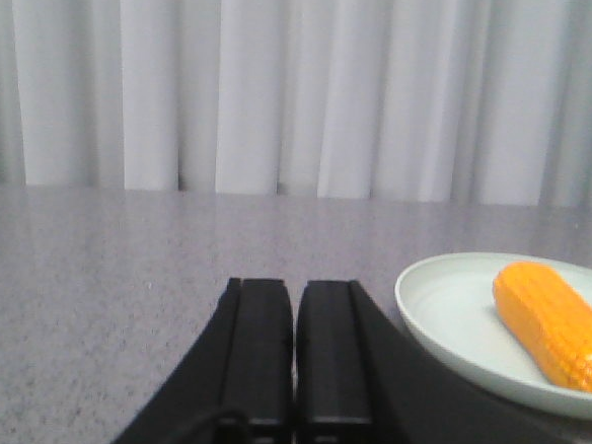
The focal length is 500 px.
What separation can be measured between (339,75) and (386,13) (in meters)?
0.105

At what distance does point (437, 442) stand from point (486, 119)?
2.322 ft

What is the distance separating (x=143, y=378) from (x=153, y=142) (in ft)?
1.598

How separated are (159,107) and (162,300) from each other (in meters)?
0.396

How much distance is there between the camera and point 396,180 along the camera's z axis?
727 mm

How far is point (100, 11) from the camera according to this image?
2.224 feet

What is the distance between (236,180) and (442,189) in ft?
0.986

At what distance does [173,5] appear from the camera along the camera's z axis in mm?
670

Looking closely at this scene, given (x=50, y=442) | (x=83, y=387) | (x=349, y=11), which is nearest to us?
(x=50, y=442)

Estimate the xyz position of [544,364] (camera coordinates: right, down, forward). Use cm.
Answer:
(14.9, 8.5, 30.4)

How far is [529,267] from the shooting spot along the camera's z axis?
1.188ft

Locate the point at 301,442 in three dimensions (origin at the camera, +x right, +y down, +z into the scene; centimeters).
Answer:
(0.1, 3.4, 7.8)

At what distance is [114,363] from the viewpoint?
0.308 m

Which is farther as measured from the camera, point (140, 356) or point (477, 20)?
point (477, 20)

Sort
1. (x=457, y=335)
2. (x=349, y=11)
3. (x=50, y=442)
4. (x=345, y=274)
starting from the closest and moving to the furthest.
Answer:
(x=50, y=442) → (x=457, y=335) → (x=345, y=274) → (x=349, y=11)

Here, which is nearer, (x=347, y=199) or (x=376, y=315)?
(x=376, y=315)

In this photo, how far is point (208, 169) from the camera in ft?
2.468

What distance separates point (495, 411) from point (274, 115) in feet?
2.191

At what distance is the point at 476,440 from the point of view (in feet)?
0.203

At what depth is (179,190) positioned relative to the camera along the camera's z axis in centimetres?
75.9

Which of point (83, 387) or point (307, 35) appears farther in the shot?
point (307, 35)

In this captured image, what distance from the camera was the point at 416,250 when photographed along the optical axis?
1.699ft

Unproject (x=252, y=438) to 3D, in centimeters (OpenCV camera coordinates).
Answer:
(-0.6, 3.1, 7.4)
